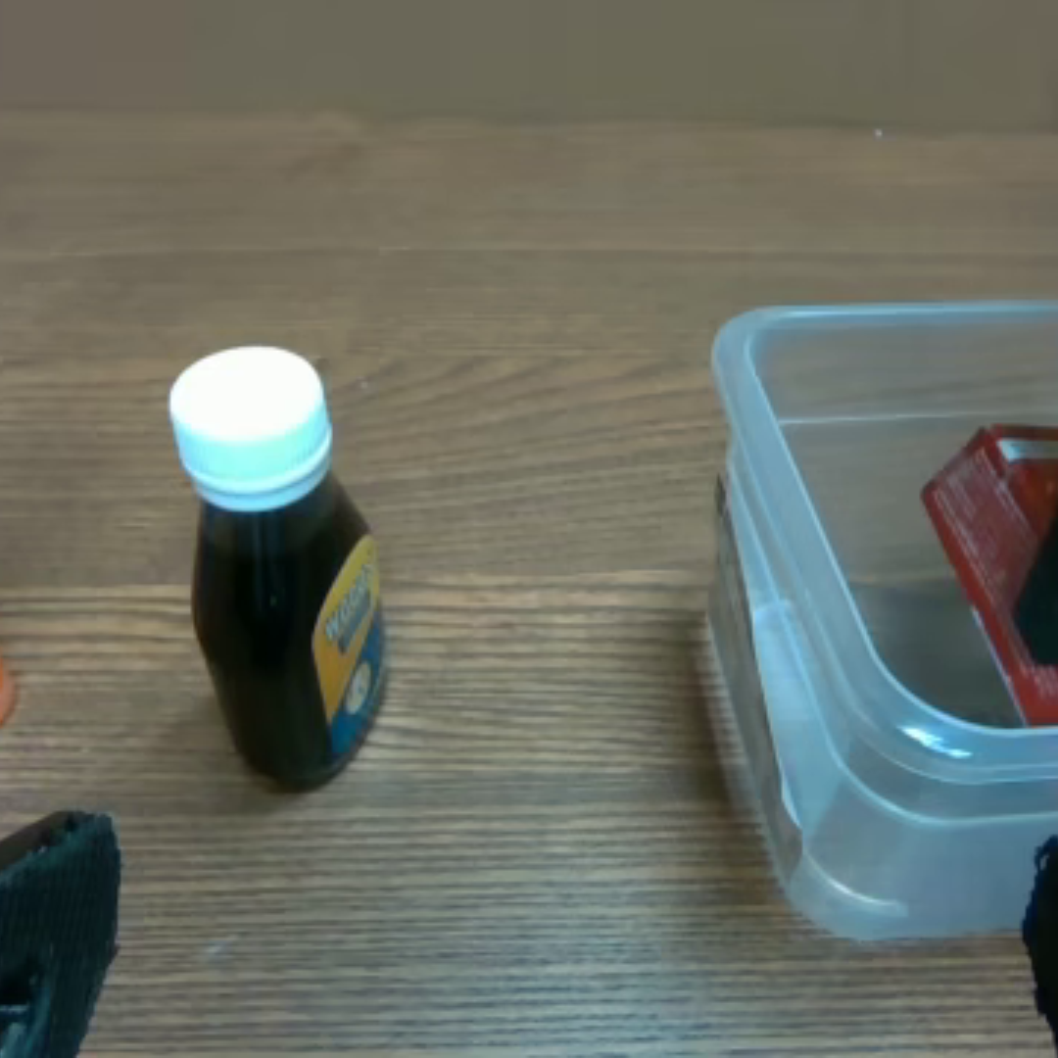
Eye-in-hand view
Q: open gripper how much for the white cap at 245,395? (in centimeters) Leave out the unit.
A: 2.8
